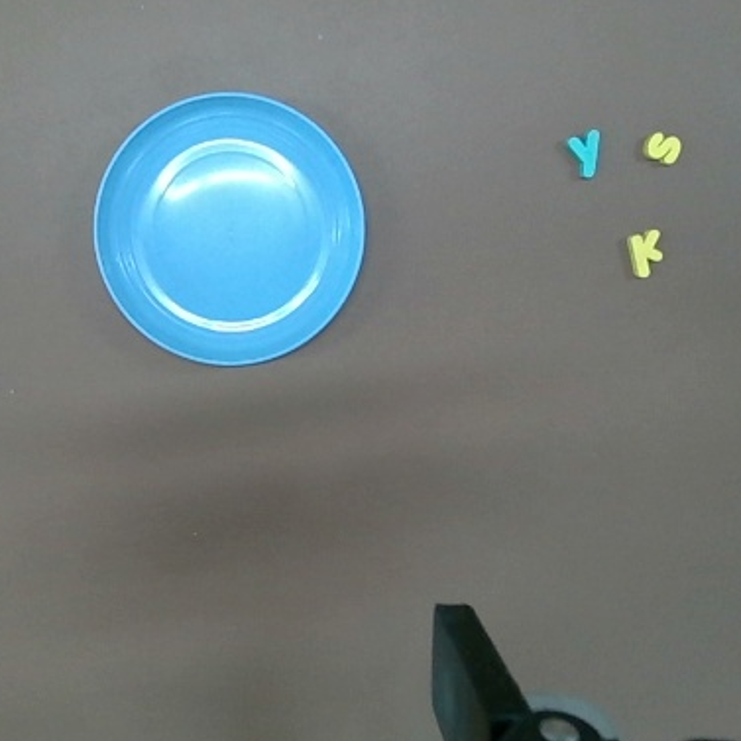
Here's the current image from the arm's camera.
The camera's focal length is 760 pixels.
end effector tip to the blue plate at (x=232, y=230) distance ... 43 cm.
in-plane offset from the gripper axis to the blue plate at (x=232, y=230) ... Left: 1 cm, up: 10 cm.
